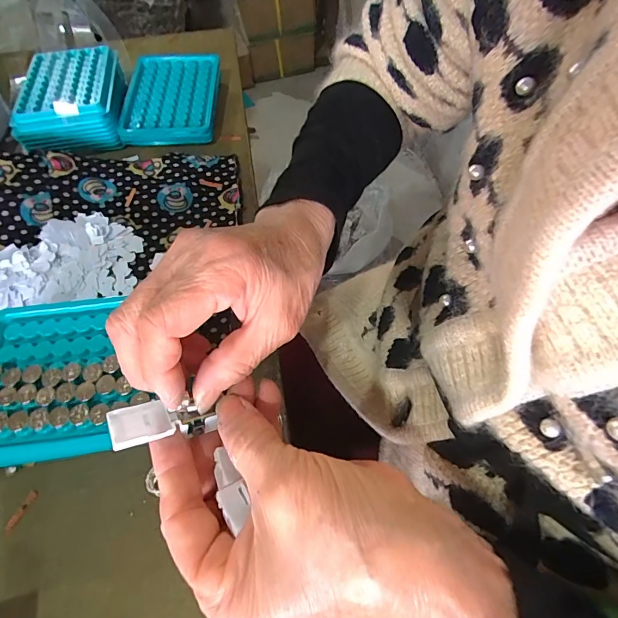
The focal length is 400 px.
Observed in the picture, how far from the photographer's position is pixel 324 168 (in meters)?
0.247

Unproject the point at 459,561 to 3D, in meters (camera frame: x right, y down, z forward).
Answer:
(0.053, 0.090, 0.161)

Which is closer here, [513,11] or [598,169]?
[598,169]

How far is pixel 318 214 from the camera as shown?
23.3 cm

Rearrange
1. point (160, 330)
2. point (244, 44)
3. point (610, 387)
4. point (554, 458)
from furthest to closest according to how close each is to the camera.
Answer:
point (244, 44) > point (554, 458) > point (160, 330) > point (610, 387)

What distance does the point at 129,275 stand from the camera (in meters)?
0.313

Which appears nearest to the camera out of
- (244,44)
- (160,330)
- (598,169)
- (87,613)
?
(598,169)

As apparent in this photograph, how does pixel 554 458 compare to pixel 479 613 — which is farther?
pixel 554 458

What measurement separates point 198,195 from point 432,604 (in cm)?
32.3

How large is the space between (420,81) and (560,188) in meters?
0.207

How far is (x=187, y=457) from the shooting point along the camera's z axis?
0.608ft

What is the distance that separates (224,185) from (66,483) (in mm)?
261

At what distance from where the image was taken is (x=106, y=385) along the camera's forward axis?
0.770 ft

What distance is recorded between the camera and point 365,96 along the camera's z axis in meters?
0.290

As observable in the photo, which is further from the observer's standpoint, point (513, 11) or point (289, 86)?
point (289, 86)

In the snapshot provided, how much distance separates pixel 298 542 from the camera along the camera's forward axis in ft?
0.500

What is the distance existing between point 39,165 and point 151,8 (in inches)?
56.46

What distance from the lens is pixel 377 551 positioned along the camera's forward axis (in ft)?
0.486

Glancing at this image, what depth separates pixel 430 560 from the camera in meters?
0.154

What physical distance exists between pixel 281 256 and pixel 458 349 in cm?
10.1

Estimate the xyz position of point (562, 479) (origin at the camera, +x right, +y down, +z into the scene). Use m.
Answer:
(0.108, 0.072, 0.191)

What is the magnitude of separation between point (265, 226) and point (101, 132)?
288 millimetres

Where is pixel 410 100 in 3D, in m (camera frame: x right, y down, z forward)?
(0.076, -0.160, 0.299)
